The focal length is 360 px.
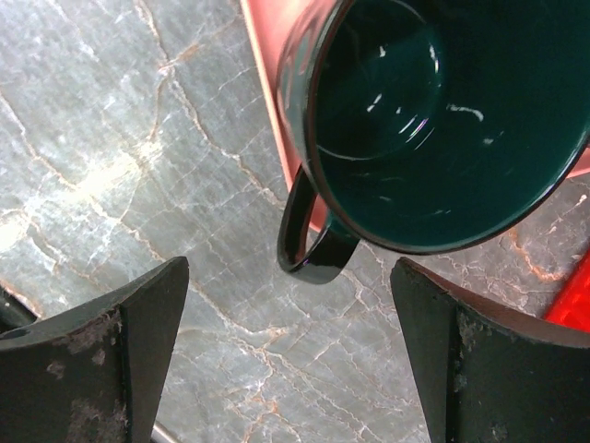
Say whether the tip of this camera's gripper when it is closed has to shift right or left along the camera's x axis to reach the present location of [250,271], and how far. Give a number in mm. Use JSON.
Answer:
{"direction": "left", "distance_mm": 23}

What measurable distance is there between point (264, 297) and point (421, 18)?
0.549 ft

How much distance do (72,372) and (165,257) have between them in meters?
0.132

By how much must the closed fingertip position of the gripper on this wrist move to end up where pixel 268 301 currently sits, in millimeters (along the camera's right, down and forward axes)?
(-13, 31, 76)

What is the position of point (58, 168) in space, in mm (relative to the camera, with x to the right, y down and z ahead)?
(-112, -26, 171)

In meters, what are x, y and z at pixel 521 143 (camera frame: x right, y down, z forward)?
(0.077, -0.027, 0.120)

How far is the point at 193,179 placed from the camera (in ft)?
0.602

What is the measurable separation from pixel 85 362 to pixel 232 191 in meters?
0.123

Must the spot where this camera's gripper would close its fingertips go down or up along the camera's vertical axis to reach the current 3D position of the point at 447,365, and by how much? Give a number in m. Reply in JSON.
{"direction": "down", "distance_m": 0.021}

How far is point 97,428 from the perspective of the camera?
0.268 ft

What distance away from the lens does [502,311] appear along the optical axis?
0.292 feet

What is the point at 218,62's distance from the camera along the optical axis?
0.161m

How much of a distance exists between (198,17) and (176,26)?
10 mm

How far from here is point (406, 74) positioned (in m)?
0.164

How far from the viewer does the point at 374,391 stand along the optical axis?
0.281m

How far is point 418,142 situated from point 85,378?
156mm

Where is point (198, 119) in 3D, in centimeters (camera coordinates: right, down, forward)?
(-4.5, -4.9, 17.1)

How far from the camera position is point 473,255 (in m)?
0.234

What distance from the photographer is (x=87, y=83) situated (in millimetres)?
157

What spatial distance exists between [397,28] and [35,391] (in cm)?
17.2

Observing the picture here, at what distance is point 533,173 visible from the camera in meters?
0.115

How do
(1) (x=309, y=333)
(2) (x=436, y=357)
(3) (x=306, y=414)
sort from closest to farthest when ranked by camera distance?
(2) (x=436, y=357), (1) (x=309, y=333), (3) (x=306, y=414)

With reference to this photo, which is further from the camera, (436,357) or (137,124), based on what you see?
(137,124)

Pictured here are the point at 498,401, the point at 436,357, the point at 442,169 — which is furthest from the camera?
the point at 442,169

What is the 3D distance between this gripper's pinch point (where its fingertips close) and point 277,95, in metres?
0.071

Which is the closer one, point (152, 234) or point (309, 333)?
point (152, 234)
